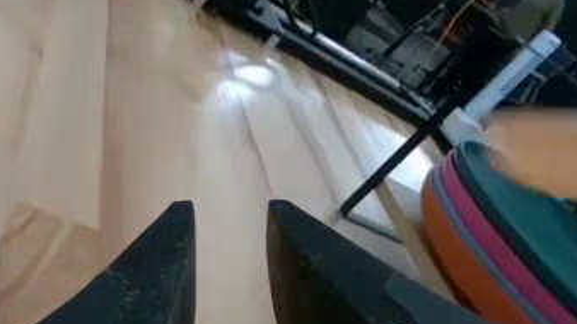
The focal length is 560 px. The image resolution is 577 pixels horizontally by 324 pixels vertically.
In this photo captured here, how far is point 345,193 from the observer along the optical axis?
1.634 feet

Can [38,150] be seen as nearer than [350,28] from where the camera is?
Yes

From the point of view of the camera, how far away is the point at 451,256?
357 mm

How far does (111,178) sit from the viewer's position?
298 millimetres

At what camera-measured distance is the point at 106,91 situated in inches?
14.08

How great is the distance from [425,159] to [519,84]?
3.926m

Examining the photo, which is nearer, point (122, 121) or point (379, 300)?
point (379, 300)

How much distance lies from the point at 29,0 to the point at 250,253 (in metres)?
0.241

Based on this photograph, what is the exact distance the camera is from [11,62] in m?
0.308

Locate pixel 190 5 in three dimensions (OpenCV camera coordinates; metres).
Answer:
(-0.108, -0.173, 0.595)

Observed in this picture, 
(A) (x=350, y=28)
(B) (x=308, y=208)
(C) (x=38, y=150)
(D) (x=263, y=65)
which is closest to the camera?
(C) (x=38, y=150)

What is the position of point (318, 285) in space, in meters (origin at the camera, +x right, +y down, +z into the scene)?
(0.004, 0.017, 0.080)

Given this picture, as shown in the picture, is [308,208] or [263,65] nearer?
[308,208]

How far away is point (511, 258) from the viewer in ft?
1.071

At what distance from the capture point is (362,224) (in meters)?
0.472

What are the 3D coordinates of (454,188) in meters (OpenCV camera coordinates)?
(0.100, 0.016, 0.368)

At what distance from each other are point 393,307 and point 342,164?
47.9 cm

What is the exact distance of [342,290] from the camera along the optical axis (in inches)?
2.88

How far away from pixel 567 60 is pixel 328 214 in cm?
429.3

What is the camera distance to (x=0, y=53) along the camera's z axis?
1.006 feet

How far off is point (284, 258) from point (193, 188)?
0.258 meters

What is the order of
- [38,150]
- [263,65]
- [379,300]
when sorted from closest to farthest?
1. [379,300]
2. [38,150]
3. [263,65]

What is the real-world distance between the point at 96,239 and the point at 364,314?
0.710ft
